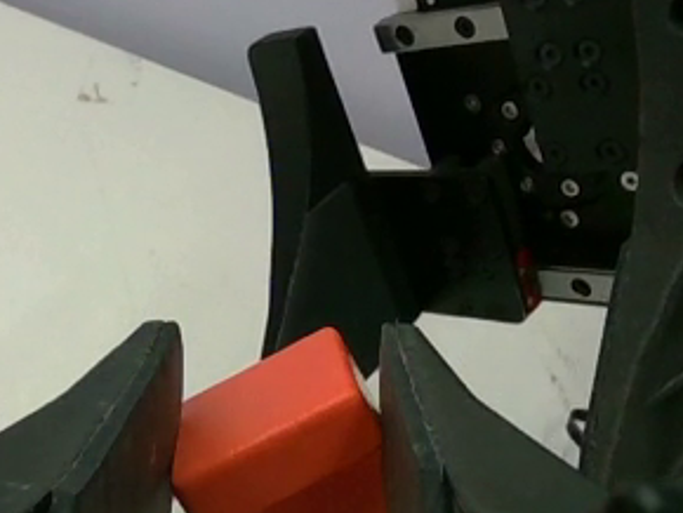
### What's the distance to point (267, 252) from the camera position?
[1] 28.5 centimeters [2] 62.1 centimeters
2

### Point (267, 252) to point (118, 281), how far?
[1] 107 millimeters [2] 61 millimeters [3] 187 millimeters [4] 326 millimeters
1

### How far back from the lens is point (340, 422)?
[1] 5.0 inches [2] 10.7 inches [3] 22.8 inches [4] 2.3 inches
1

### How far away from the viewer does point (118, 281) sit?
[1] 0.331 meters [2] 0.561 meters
2

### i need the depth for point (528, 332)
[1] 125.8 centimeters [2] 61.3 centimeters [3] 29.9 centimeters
2

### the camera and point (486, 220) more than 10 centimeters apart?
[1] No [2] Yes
2

